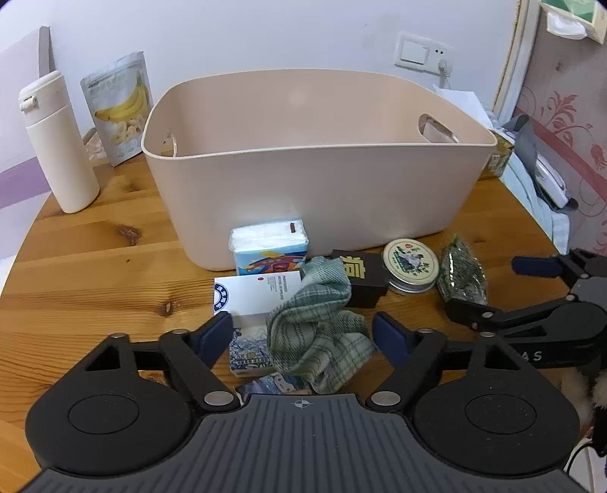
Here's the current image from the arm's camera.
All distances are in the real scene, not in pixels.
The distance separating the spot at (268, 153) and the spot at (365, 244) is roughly 5 inches.
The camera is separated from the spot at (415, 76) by 23 inches.
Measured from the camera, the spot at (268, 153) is 6 inches away.
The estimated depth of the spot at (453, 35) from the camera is 19 inches.
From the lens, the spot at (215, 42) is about 17 inches away.
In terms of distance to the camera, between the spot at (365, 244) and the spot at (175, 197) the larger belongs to the spot at (365, 244).
